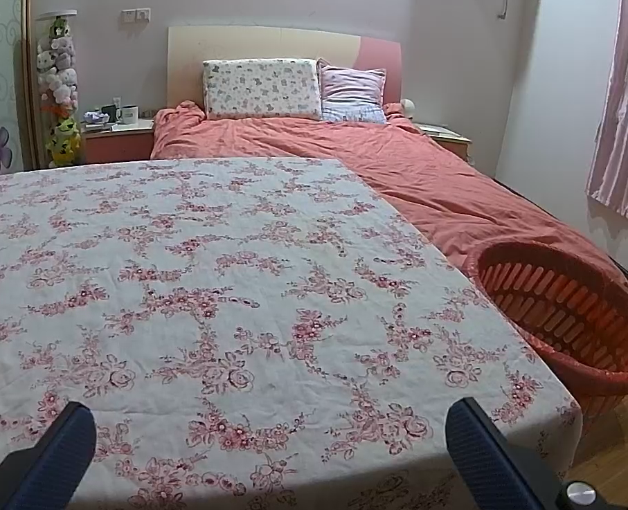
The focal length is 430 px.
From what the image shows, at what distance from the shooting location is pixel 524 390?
0.887 ft

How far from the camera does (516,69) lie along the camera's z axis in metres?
2.908

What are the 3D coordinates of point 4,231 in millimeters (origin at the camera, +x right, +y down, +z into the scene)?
(-346, -34, 389)

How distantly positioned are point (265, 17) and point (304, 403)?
2563 millimetres

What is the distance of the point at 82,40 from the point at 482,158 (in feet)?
9.690

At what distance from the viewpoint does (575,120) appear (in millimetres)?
2470

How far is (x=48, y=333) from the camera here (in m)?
0.263

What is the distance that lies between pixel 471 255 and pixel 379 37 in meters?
2.524

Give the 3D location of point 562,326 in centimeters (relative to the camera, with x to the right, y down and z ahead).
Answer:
(36.6, 9.6, 54.2)

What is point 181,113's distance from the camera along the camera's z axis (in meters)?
2.100

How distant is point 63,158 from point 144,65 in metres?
0.722

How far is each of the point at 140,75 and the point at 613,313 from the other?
2.527 m

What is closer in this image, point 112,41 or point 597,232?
point 112,41

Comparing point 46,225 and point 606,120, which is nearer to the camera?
point 46,225

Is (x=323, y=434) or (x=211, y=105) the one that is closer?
(x=323, y=434)

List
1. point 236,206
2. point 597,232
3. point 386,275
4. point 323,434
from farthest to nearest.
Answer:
point 597,232 > point 236,206 > point 386,275 > point 323,434

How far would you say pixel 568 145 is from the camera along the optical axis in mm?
2558

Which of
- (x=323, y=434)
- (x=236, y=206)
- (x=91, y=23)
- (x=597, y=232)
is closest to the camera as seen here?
(x=323, y=434)

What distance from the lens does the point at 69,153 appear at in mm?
2108

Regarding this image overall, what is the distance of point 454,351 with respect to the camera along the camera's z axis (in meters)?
0.303

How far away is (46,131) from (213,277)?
238.1 centimetres

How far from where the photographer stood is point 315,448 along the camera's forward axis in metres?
0.220

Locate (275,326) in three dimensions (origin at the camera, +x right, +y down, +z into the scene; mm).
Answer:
(-28, 52, 306)
